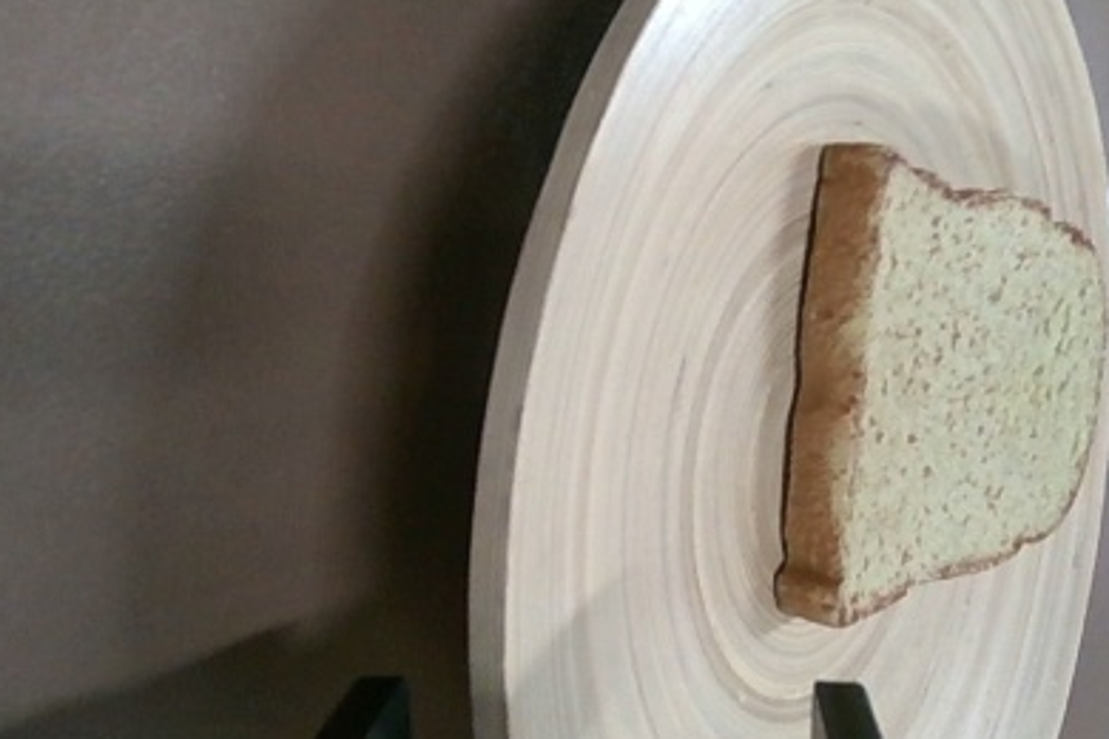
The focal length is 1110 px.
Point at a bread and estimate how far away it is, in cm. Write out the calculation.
Pixel: (956, 311)
Endpoints: (932, 579), (967, 191)
Size in the image = sqrt((967 - 932)^2 + (579 - 191)^2) = 390 px
Real size ≈ 10.6 cm
Depth = focal length * real size / size in the image = 1110 * 10.6 / 390 = 30.2 cm
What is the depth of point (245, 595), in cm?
17.3
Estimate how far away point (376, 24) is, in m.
0.19
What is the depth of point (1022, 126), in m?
0.34
